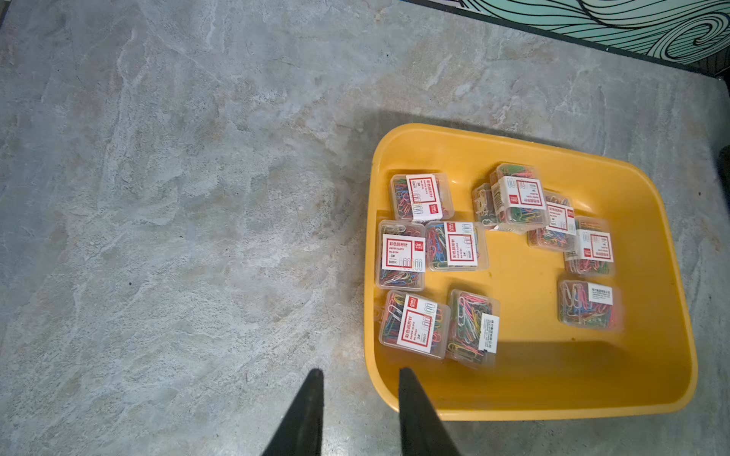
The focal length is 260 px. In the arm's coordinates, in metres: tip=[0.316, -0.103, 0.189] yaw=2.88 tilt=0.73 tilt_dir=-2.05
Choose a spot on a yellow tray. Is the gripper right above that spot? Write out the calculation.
Yellow tray: pixel (564, 372)
Where the gripper would land: (328, 328)
Gap right in the image ≈ 0.286 m
Gap up in the image ≈ -0.054 m
Image right, in the arm's axes = (cos(yaw), sin(yaw)) = (cos(2.88), sin(2.88)) = (-0.966, 0.259)
Image up, in the arm's axes = (-sin(yaw), cos(yaw)) = (-0.259, -0.966)
Move = gap right * image right + gap up * image up = 0.286 * (-0.966, 0.259) + (-0.054) * (-0.259, -0.966) = (-0.262, 0.126) m
Goal = tip + move = (0.316, -0.103) + (-0.262, 0.126) = (0.054, 0.023) m
Distance to move = sqrt((-0.262)^2 + 0.126^2) = 0.291 m
Lined up (within 0.02 m)? 0.291 >= 0.02, so no
